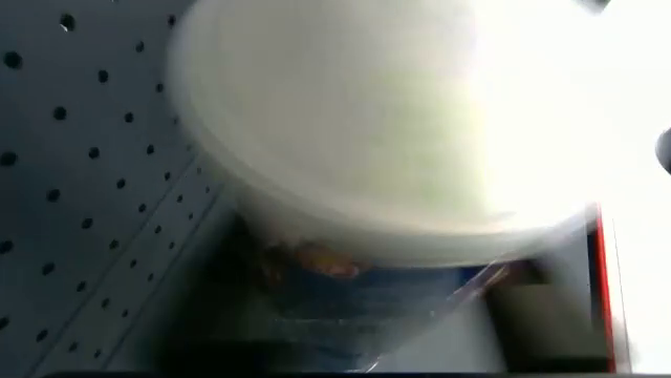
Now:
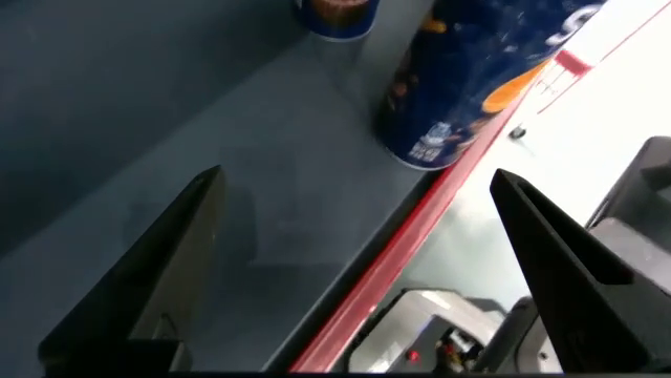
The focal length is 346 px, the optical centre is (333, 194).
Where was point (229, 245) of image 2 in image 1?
out of view
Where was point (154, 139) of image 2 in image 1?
out of view
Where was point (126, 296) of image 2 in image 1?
on the gripper
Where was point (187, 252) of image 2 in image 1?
on the gripper
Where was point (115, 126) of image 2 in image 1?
out of view
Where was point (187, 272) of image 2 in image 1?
on the gripper
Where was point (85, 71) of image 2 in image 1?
out of view
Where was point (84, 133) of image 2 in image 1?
out of view
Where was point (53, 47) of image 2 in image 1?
out of view
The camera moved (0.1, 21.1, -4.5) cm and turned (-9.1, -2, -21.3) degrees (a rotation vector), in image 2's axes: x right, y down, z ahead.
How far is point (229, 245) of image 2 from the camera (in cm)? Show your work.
Same point in image 1: out of view, so can't triangulate
Estimated depth ≈ 19.4 cm
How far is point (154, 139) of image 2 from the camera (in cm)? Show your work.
Same point in image 1: out of view, so can't triangulate
Estimated depth ≈ 21.4 cm
